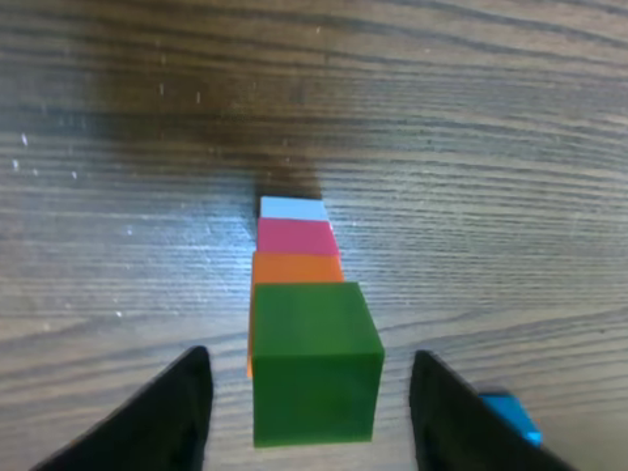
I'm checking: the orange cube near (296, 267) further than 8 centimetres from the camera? yep
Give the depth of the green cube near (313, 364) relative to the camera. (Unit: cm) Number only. 8.2
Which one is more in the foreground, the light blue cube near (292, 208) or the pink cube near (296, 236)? pink cube
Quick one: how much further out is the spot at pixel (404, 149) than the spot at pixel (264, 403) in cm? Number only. 9.9
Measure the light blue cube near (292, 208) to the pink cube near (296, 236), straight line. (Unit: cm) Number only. 2.7
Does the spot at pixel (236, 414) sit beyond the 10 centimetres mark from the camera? yep
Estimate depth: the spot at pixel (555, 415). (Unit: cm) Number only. 25.4
